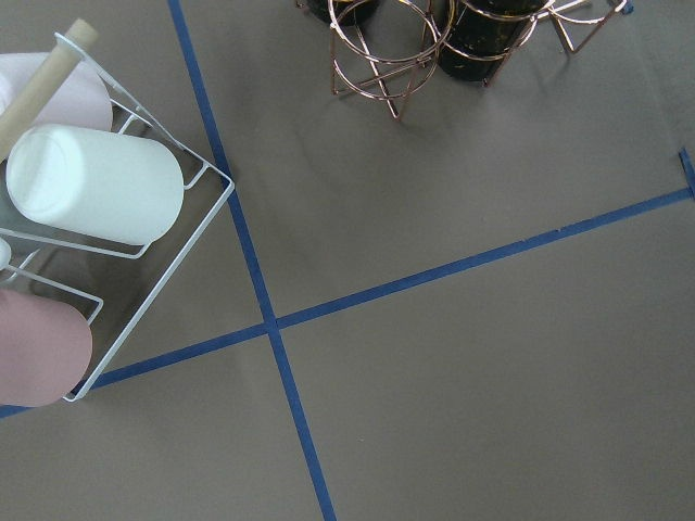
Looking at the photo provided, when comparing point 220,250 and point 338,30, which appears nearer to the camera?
point 338,30

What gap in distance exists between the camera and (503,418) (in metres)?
0.43

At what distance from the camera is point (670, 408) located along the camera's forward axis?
43.8 cm

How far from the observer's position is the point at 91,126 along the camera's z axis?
0.34 m

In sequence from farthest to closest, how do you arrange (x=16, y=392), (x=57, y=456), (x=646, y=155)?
(x=646, y=155), (x=57, y=456), (x=16, y=392)

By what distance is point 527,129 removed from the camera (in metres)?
0.46

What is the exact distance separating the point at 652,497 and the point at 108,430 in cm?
46.7

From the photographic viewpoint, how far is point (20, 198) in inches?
11.35

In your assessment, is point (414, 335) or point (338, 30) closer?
point (338, 30)

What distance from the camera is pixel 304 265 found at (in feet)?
1.45

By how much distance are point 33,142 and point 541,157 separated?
0.39 metres

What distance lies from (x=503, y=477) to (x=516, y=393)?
0.07 m

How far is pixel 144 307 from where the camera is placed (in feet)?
1.42

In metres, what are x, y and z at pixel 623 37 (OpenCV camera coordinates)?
(0.256, -0.210, 0.468)

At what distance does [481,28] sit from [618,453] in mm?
370

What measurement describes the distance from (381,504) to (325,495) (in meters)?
0.05

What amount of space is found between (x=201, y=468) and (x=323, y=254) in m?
0.21

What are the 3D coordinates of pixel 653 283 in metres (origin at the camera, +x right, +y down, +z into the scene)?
(0.271, 0.018, 0.448)

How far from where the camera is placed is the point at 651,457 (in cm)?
43.4

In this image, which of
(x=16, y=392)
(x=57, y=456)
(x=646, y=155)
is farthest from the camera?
(x=646, y=155)

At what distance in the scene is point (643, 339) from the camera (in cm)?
44.3

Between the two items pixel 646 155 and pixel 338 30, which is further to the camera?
pixel 646 155

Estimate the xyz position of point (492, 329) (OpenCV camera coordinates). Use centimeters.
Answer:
(12.6, 5.8, 44.0)
